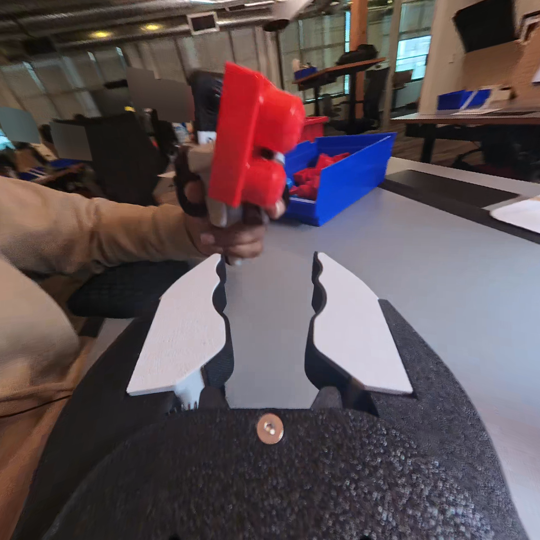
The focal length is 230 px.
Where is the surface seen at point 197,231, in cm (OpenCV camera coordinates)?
(-8.7, -4.6, 27.0)

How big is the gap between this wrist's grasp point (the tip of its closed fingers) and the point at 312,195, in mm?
350

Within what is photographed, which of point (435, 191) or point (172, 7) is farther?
point (172, 7)

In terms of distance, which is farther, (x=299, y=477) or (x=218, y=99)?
(x=218, y=99)

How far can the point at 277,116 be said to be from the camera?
11.2cm

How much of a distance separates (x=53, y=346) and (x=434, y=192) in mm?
650

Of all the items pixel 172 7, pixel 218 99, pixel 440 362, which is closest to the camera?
pixel 440 362

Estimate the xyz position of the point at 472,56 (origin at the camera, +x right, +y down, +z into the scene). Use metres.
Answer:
(1.298, -1.365, 1.452)

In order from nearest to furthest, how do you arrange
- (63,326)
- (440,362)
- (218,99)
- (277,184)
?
1. (440,362)
2. (277,184)
3. (218,99)
4. (63,326)

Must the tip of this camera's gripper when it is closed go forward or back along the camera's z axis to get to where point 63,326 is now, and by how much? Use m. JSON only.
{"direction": "forward", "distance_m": 0.122}

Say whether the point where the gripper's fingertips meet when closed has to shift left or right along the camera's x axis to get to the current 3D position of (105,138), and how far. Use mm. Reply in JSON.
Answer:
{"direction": "left", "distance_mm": 767}

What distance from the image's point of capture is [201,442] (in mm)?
47

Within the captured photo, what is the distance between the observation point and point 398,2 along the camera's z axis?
12.952 feet

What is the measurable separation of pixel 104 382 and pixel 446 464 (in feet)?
0.277

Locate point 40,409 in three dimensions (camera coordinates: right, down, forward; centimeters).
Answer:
(-21.1, 12.8, 20.8)

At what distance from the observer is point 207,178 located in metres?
0.161

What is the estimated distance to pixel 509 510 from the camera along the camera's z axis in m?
0.042

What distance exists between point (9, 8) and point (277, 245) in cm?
633.7

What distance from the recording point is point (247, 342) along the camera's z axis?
0.237 m

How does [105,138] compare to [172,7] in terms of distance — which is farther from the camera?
[172,7]

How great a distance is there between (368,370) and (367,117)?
3.970m

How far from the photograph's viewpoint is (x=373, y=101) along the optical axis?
3.012 metres

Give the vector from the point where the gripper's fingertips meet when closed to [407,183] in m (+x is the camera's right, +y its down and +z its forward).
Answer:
(0.314, -0.189, 0.372)

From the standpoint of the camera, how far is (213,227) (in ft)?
0.743

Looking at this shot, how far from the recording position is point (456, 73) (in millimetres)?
3891

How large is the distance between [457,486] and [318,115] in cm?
466.6

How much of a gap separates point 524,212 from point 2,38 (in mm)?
7291
